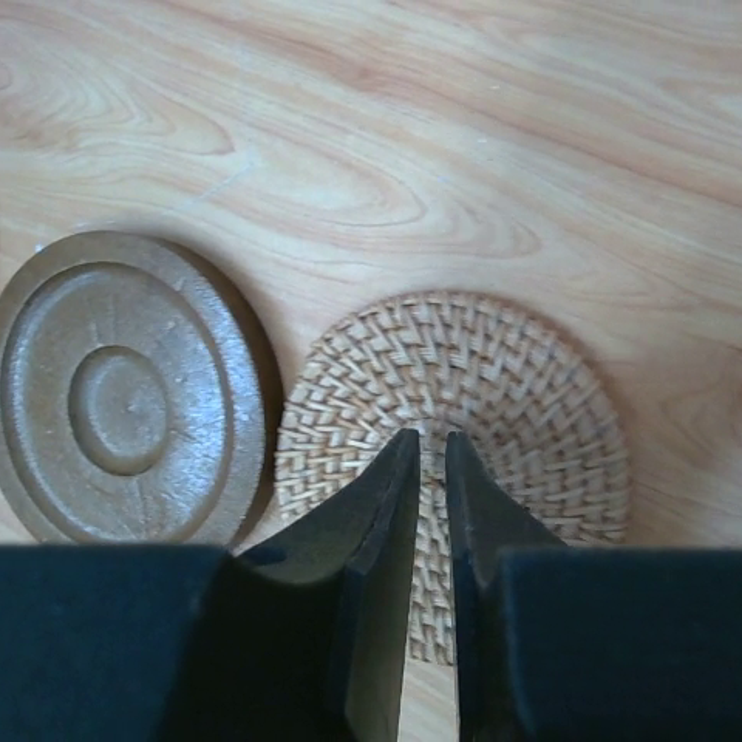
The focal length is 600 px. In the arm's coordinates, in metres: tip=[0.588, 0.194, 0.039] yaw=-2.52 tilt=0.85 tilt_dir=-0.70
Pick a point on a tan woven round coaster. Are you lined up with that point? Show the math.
Tan woven round coaster: pixel (436, 364)
Where the gripper would land if lowered vertically: (440, 441)
Gap right in the image ≈ -0.001 m
Gap up in the image ≈ 0.021 m
Image right, in the arm's axes = (cos(yaw), sin(yaw)) = (cos(-2.52), sin(-2.52)) = (-0.813, -0.582)
Image up, in the arm's axes = (-sin(yaw), cos(yaw)) = (0.582, -0.813)
Move = gap right · image right + gap up · image up = -0.001 · (-0.813, -0.582) + 0.021 · (0.582, -0.813) = (0.013, -0.016) m
Goal = tip + move = (0.588, 0.194) + (0.013, -0.016) = (0.601, 0.178) m
Length of the move = √(0.013² + (-0.016)²) = 0.021 m
Lined up (within 0.02 m)? 0.021 ≥ 0.02, so no
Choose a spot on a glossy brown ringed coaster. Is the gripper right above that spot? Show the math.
Glossy brown ringed coaster: pixel (130, 394)
Where the gripper would land if lowered vertically: (440, 441)
Gap right in the image ≈ -0.100 m
Gap up in the image ≈ 0.010 m
Image right, in the arm's axes = (cos(yaw), sin(yaw)) = (cos(-2.52), sin(-2.52)) = (-0.813, -0.582)
Image up, in the arm's axes = (-sin(yaw), cos(yaw)) = (0.582, -0.813)
Move = gap right · image right + gap up · image up = -0.100 · (-0.813, -0.582) + 0.010 · (0.582, -0.813) = (0.087, 0.050) m
Goal = tip + move = (0.588, 0.194) + (0.087, 0.050) = (0.675, 0.244) m
Length of the move = √(0.087² + 0.050²) = 0.100 m
Lined up (within 0.02 m)? 0.100 ≥ 0.02, so no
